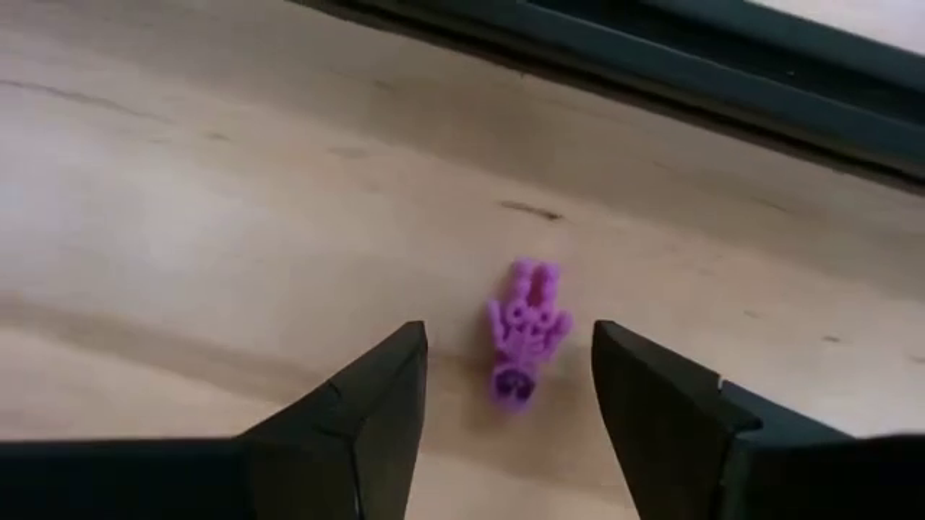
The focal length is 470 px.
1. how far the purple trinket from gripper fingers
Report lengths in centimetres.
0.4
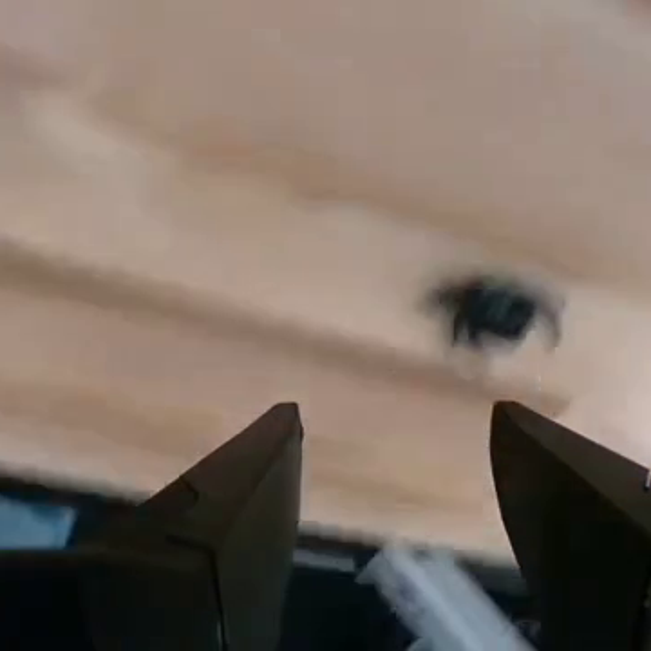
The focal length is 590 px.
2. how far the black trinket seen at (492,311) from gripper fingers
Report lengths in centimetres.
4.0
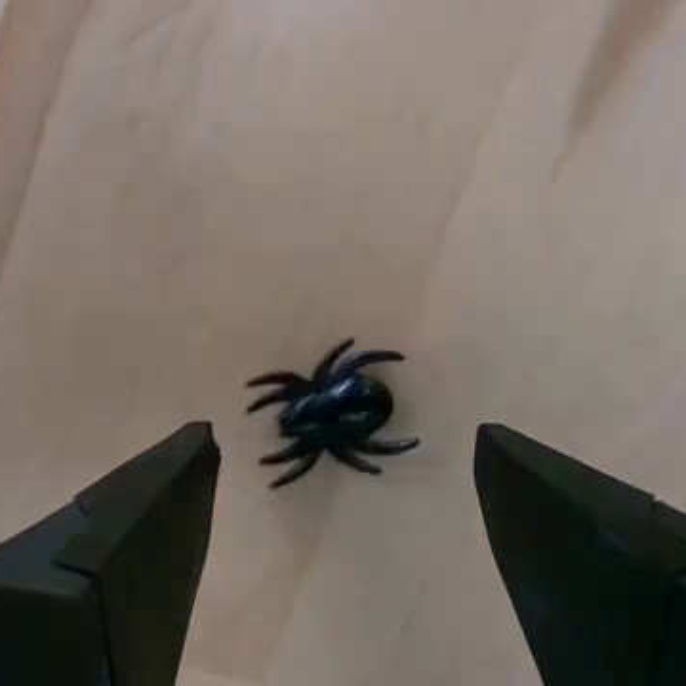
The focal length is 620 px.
3. how far the small black spider trinket seen at (332,410) from gripper fingers
Report lengths in centimetres.
1.6
